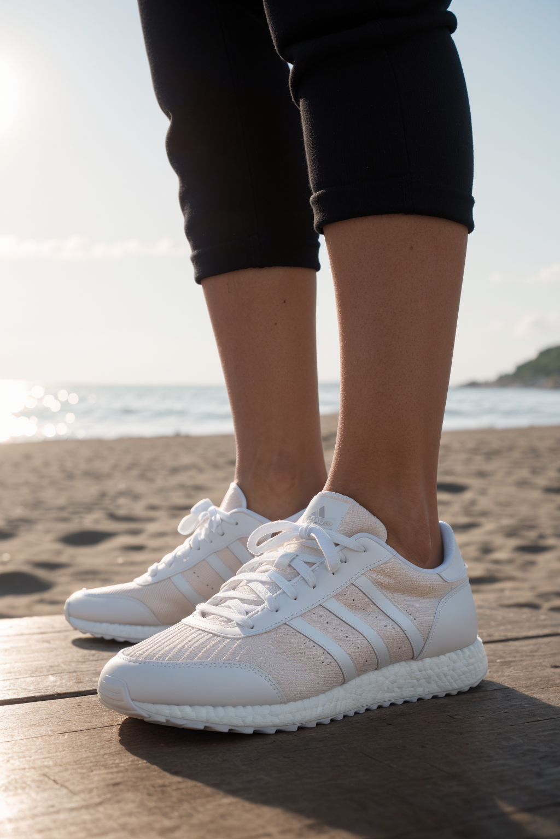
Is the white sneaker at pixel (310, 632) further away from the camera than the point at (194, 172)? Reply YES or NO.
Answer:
NO.
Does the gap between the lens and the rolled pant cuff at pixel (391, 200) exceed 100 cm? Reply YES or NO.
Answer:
NO.
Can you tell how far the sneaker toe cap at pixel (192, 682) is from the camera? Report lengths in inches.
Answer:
Approximately 23.7 in.
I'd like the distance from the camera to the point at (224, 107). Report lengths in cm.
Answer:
I'd estimate 81.4 cm.
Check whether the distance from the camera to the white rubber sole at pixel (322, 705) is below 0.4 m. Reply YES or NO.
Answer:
NO.
